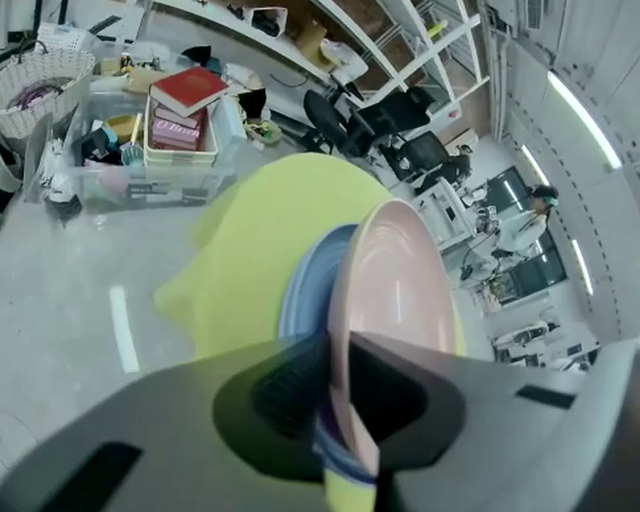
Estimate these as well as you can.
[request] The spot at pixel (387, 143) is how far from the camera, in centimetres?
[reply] 193.9 centimetres
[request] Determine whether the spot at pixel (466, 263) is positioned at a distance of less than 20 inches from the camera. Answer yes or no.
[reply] no
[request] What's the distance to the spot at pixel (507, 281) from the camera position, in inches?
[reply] 158.8 inches
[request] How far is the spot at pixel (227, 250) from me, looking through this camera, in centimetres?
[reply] 15.5 centimetres
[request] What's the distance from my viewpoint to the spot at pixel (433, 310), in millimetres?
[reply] 209 millimetres
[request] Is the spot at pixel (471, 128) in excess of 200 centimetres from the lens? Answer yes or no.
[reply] yes
